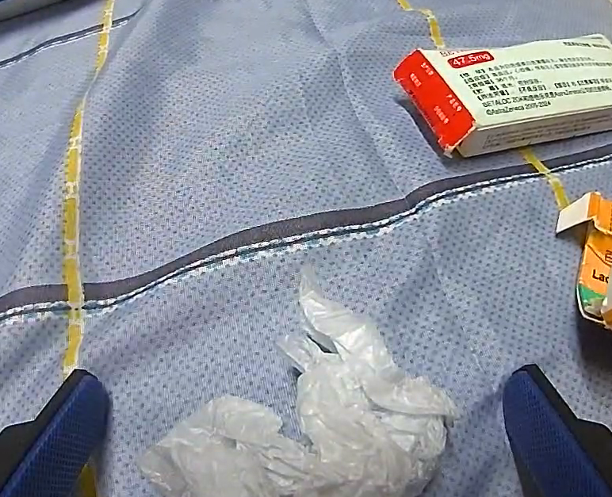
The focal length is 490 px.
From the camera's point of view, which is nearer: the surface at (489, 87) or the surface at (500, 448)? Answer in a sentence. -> The surface at (500, 448) sits closer.
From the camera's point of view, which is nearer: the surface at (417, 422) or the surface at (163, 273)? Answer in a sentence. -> The surface at (417, 422) sits closer.
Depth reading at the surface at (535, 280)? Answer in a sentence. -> I'd say 13.1 centimetres.
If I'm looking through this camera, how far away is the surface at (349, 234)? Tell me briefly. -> Somewhere near 14.1 centimetres.
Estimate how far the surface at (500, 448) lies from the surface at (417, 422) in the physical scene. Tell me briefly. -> approx 3.3 centimetres
